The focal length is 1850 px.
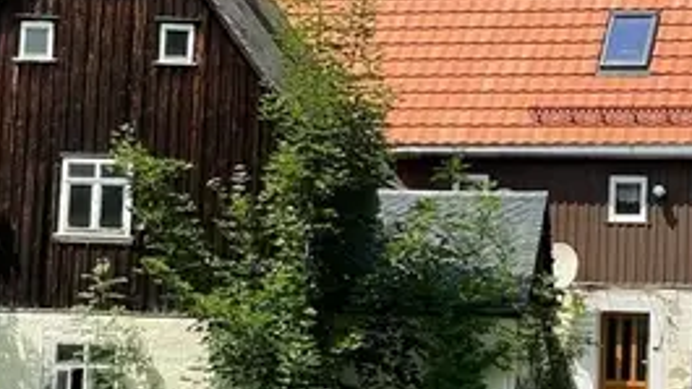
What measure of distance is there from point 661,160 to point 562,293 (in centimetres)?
498

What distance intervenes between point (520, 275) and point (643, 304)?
623 centimetres

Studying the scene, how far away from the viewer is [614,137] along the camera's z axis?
2918 centimetres

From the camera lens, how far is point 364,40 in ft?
76.0

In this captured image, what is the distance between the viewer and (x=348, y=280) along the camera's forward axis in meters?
22.9

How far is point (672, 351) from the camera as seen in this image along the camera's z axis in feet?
94.0

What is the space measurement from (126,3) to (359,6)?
4.09 meters

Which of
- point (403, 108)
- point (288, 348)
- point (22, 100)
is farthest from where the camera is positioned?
point (403, 108)

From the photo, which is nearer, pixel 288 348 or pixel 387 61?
pixel 288 348

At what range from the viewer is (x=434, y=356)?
2256cm

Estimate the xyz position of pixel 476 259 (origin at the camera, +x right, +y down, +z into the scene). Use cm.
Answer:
(163, 82, 2319)

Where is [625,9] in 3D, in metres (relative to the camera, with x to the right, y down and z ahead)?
(4.78, -3.17, 31.45)

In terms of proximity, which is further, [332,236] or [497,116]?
[497,116]

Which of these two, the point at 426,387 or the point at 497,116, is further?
the point at 497,116

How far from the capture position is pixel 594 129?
29.4 meters

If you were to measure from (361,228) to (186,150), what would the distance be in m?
3.23

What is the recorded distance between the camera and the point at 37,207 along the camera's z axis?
25.6 m

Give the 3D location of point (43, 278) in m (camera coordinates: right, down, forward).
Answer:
(-4.03, 1.11, 25.36)

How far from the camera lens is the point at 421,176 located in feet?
100

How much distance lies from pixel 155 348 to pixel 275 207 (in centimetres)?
352

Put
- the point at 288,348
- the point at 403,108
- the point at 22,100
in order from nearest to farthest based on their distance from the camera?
1. the point at 288,348
2. the point at 22,100
3. the point at 403,108

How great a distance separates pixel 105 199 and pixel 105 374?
8.05 feet

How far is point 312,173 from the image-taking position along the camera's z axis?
2211 centimetres
